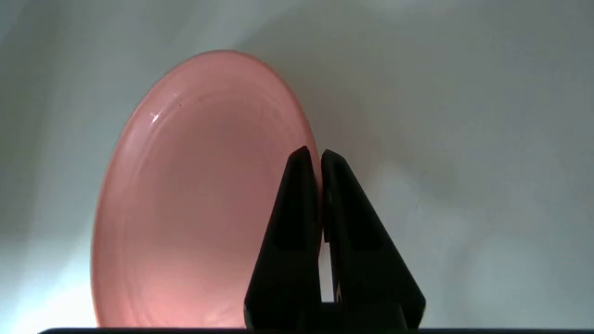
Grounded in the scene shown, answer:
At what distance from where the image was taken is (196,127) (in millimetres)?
169

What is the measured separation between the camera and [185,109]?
0.565 feet

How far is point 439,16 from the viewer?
14.2 centimetres

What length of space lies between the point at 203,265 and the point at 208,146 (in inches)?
2.50

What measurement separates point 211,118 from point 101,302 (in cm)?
12.2

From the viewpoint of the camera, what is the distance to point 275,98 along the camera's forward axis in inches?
5.34

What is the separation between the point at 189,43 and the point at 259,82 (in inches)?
4.61

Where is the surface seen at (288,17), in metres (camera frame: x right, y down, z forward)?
(-0.003, -0.091, 0.184)

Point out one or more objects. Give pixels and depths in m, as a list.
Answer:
- red plate (194, 176): 0.169 m

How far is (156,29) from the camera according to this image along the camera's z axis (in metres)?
0.25

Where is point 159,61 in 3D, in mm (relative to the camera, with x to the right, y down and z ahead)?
(-106, -83, 238)

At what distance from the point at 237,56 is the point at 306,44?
51 mm

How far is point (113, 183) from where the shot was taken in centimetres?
19.0

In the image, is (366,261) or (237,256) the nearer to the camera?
(366,261)

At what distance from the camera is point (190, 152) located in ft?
0.56

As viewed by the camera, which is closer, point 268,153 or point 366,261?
point 366,261

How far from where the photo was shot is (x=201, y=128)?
16.7cm

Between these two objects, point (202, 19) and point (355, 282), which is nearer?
point (355, 282)
